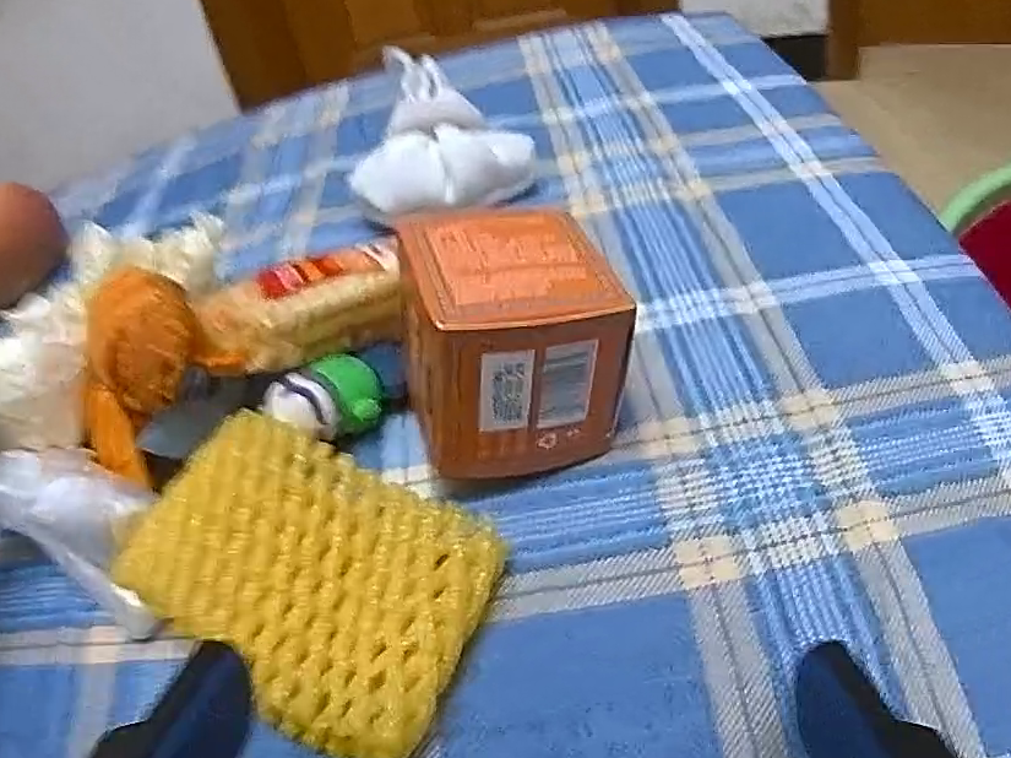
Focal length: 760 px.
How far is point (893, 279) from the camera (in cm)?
20.8
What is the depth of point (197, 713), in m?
0.088
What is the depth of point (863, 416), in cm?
17.8
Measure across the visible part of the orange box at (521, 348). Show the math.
Real span ≈ 6.3 cm
Edges: (513, 210), (530, 472)
Apparent span = sqrt((530 - 513)^2 + (472 - 210)^2) = 263 px
